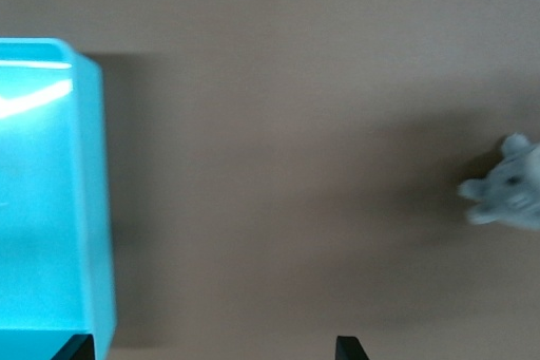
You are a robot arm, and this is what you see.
Are my jaws positioned on the left of the pale grey plush toy at column 526, row 193? Return a boolean.
true
What's the horizontal direction, as seen in this image, that the blue container at column 6, row 268 should be moved to line up with the gripper?
right
To get the pale grey plush toy at column 526, row 193 onto the blue container at column 6, row 268, is the required image direction down or up?
down
